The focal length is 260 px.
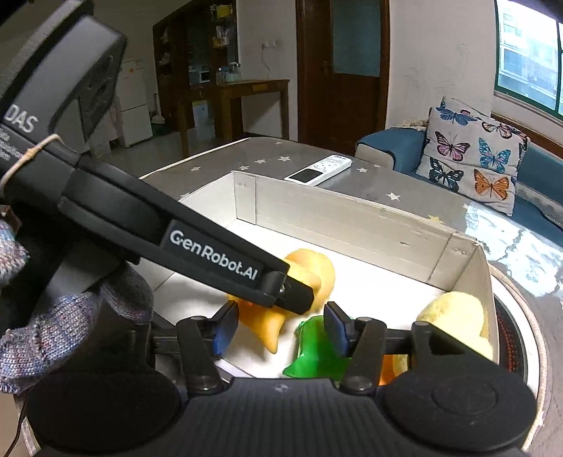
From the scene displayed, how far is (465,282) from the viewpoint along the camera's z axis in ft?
0.648

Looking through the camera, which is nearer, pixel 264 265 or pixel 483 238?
pixel 264 265

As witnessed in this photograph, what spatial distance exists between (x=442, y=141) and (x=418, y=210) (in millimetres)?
1197

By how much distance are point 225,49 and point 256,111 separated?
1015mm

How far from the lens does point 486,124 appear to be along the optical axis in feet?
3.298

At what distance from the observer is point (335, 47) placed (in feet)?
6.021

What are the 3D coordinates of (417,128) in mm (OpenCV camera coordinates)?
(842, -707, 1338)

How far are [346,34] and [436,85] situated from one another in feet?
3.205

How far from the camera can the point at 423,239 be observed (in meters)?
0.221

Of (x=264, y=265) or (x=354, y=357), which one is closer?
(x=354, y=357)

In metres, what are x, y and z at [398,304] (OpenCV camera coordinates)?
(0.110, 0.058, 0.222)

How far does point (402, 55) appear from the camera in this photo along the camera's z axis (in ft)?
4.405

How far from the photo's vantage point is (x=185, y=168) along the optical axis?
51.8 cm

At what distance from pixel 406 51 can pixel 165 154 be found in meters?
2.706

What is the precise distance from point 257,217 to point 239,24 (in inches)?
110.84

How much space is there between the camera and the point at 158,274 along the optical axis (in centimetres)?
24.1

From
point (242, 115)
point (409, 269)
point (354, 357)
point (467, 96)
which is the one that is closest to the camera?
point (354, 357)

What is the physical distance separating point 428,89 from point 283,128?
4.729 ft

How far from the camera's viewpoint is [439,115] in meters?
1.178

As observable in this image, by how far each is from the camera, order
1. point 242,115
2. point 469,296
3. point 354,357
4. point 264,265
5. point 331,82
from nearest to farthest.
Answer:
point 354,357 < point 264,265 < point 469,296 < point 331,82 < point 242,115

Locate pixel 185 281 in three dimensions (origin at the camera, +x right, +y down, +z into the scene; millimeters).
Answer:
(-95, 39, 249)

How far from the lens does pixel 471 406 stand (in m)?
0.037

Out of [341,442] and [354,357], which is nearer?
[341,442]
